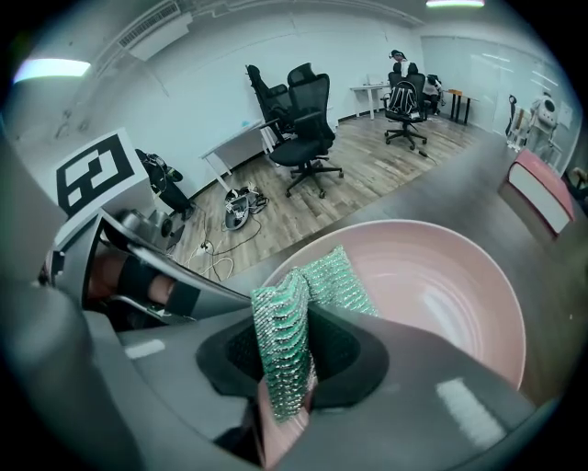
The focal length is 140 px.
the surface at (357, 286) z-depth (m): 0.12
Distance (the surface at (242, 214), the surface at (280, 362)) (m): 1.51
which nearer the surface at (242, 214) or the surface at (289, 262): surface at (289, 262)
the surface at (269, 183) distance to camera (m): 1.79
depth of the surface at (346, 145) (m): 1.77
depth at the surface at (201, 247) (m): 1.52
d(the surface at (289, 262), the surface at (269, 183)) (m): 1.86
